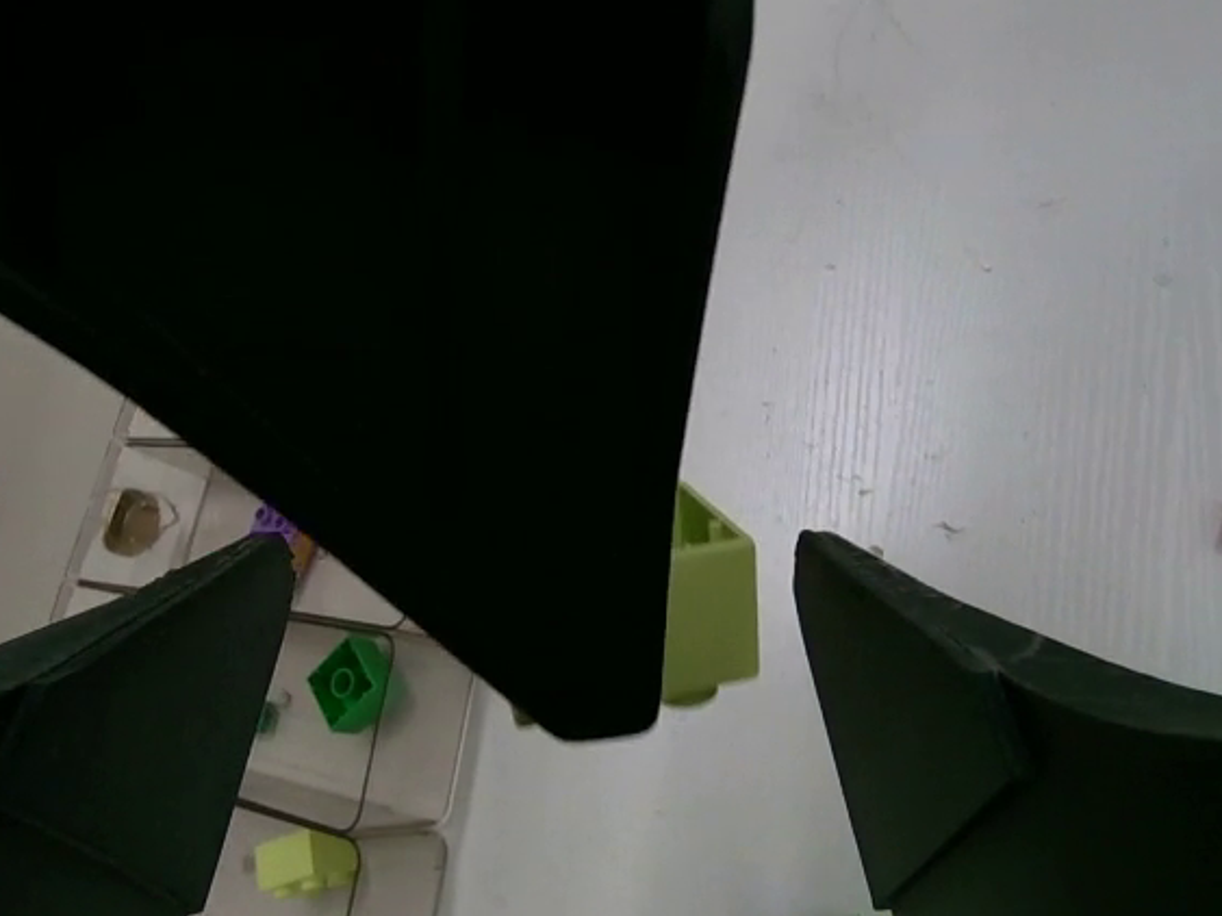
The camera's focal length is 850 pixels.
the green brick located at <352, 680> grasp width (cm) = 4.0
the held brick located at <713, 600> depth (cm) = 10.5
